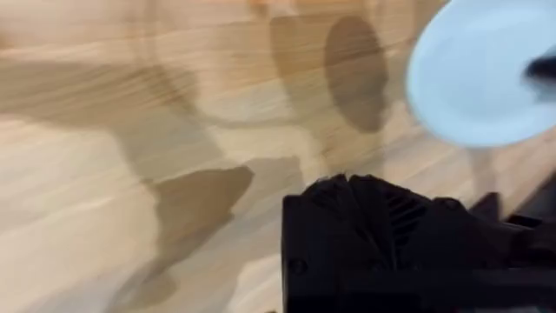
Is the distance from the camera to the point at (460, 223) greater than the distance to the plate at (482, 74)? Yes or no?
No
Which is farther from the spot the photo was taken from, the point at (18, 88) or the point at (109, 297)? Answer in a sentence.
For the point at (18, 88) versus the point at (109, 297), the deeper object is the point at (109, 297).
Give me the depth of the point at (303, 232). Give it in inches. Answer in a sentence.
The scene depth at the point at (303, 232) is 5.6 in.
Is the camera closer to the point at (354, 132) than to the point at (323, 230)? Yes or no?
No
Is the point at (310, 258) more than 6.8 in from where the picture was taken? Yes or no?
No
